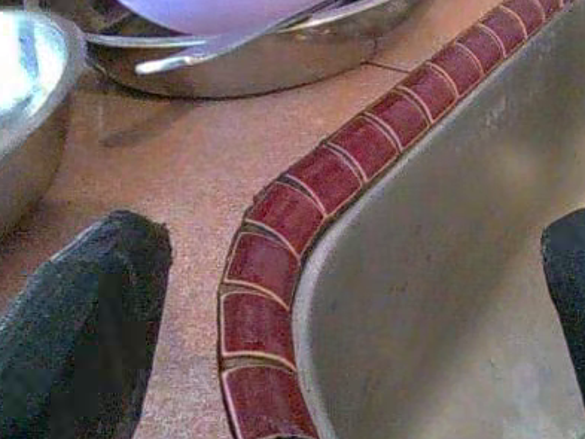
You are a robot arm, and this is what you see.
Am I right that the spot at x=51, y=48 is closer to the camera than the spot at x=29, y=174, or not?
Answer: Nope
distance camera the spot at x=85, y=219
(Unit: millimetres) Number only.
Answer: 175
Give the depth of the spot at x=532, y=210 relative to the camera. (Unit: millimetres) Number only.
Answer: 297
how about the spot at x=75, y=174, is it farther than 100 millimetres from the camera
Answer: Yep
Range to the spot at x=505, y=325, in millimetres? Number only.
Answer: 288
